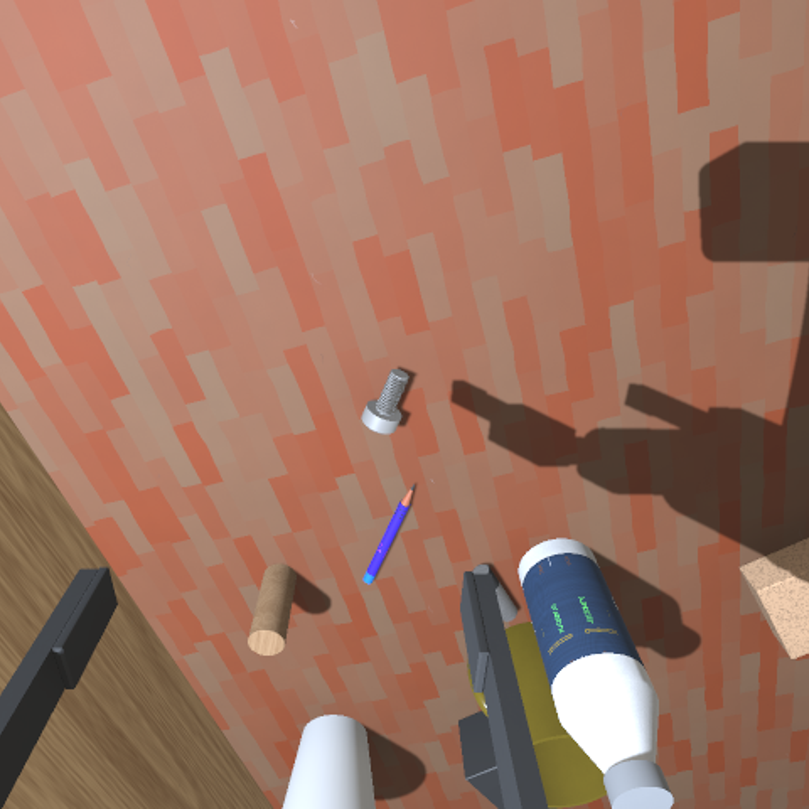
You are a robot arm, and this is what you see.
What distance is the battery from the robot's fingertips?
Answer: 335 mm
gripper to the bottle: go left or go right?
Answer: right
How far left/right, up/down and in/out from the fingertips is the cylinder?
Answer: 49 mm left, 205 mm down and 186 mm forward
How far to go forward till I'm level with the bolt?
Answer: 212 mm
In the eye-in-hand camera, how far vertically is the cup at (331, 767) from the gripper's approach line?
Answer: 374 mm down
